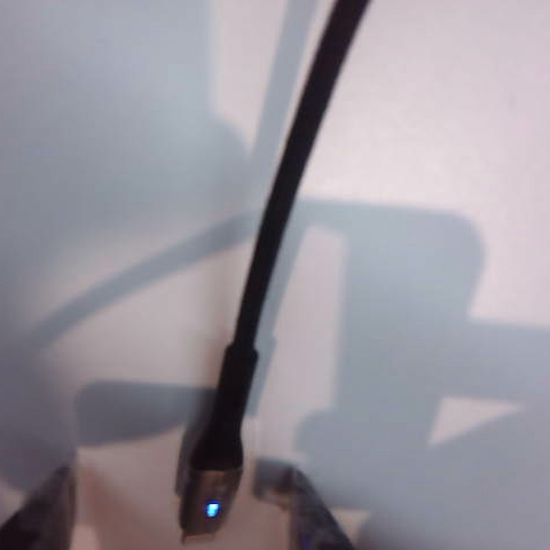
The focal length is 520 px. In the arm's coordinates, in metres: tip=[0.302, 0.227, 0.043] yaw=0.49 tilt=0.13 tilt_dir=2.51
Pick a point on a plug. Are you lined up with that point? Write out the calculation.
Plug: at (214, 482)
Where the gripper would land: (183, 465)
Gap right in the image ≈ 0.006 m
Gap up in the image ≈ -0.002 m
Image right, in the arm's axes = (cos(yaw), sin(yaw)) = (cos(0.49), sin(0.49)) = (0.882, 0.471)
Image up, in the arm's axes = (-sin(yaw), cos(yaw)) = (-0.471, 0.882)
Move = gap right · image right + gap up · image up = 0.006 · (0.882, 0.471) + (-0.002) · (-0.471, 0.882) = (0.006, 0.001) m
Target = tip + move = (0.302, 0.227) + (0.006, 0.001) = (0.308, 0.228) m
Length of the move = √(0.006² + 0.001²) = 0.006 m
Lined up (within 0.02 m)? 0.006 < 0.02, so yes
